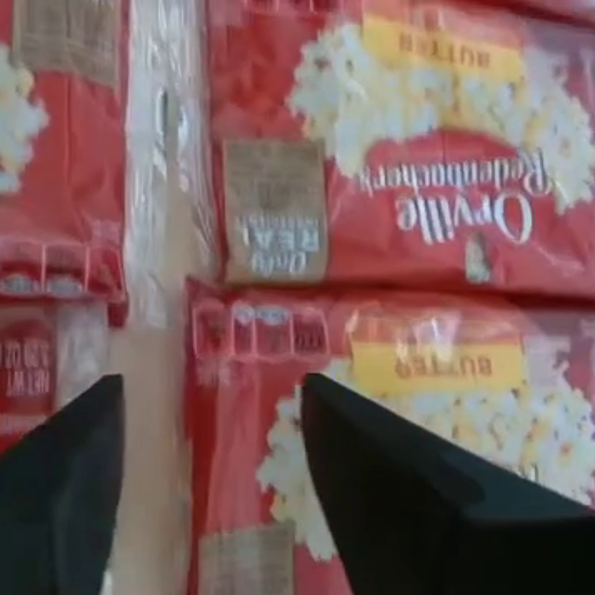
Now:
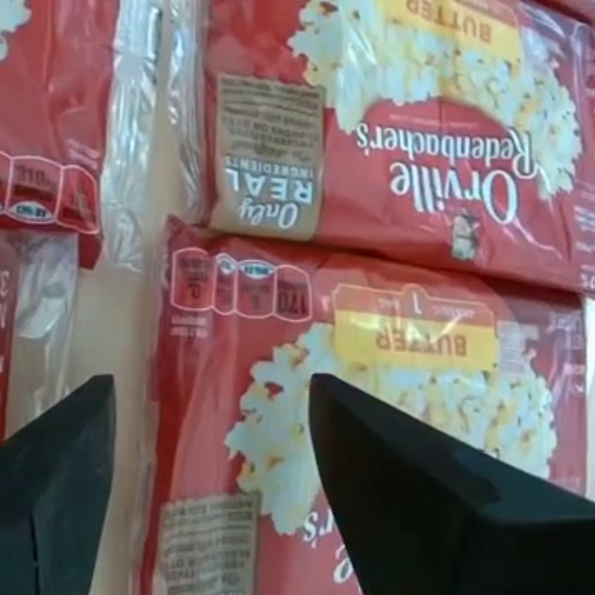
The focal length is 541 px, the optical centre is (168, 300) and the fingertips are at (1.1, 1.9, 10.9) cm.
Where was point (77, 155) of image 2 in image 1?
[100, 234]
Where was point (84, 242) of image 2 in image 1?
[112, 308]
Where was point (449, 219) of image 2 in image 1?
[460, 245]
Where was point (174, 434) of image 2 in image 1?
[206, 473]
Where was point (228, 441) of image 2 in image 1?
[259, 476]
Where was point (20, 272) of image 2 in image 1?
[58, 340]
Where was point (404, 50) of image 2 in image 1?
[400, 90]
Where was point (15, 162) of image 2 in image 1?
[47, 248]
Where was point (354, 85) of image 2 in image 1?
[352, 131]
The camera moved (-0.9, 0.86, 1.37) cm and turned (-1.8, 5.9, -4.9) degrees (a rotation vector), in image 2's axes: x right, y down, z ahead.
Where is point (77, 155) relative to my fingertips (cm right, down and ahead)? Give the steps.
Same point in image 1: (100, 234)
Lens distortion: small
With the camera's turn undone = (100, 234) rotated by (1.8, -5.9, 4.9) degrees = (49, 207)
Shift in y = 207 - 155 = 52 px
Pixels from centre = 207 - 300 = -93 px
Depth = (focal length · move down - pixels from centre · move ahead) / shift = (541 · 0.86 - (-93) · 1.37) / 52 = (465.26 - (-127.41)) / 52 = 592.67 / 52 = 11.4 cm
Right of the camera = (x - centre x) · depth / focal length = (77 - 168) · 11.4 / 541 = -1.9 cm
Down from the camera = (y - centre y) · depth / focal length = (155 - 300) · 11.4 / 541 = -3.1 cm
Offset = (right, down, depth) - fingertips = (-1.9, -3.1, 11.4) - (1.1, 1.9, 10.9) = (-3.0, -5.0, 0.5) cm
Between the fingers? no
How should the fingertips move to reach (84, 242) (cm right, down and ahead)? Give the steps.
Same point in image 1: (112, 308)
Lens distortion: small
With the camera's turn undone = (112, 308) rotated by (1.8, -5.9, 4.9) degrees = (55, 284)
Shift in y = 284 - 242 = 42 px
Pixels from centre = 284 - 300 = -16 px
Depth = (focal length · move down - pixels from centre · move ahead) / shift = (541 · 0.86 - (-16) · 1.37) / 42 = (465.26 - (-21.92)) / 42 = 487.18 / 42 = 11.6 cm
Right of the camera = (x - centre x) · depth / focal length = (84 - 168) · 11.6 / 541 = -1.8 cm
Down from the camera = (y - centre y) · depth / focal length = (242 - 300) · 11.6 / 541 = -1.2 cm
Offset = (right, down, depth) - fingertips = (-1.8, -1.2, 11.6) - (1.1, 1.9, 10.9) = (-2.9, -3.1, 0.7) cm
Between the fingers? no
